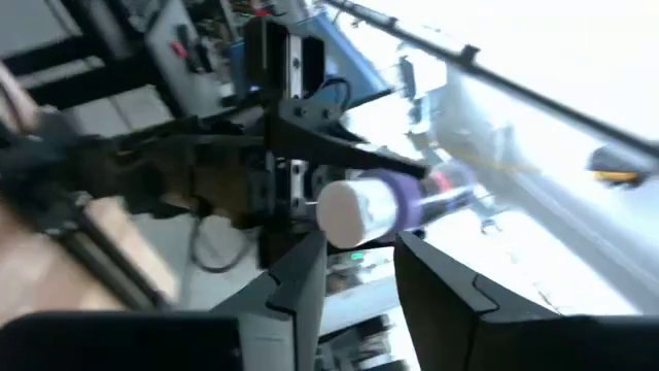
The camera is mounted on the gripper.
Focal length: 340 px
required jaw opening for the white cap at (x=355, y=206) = 3.5 cm
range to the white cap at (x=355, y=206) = 13.7 cm
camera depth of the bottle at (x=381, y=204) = 14.4 cm
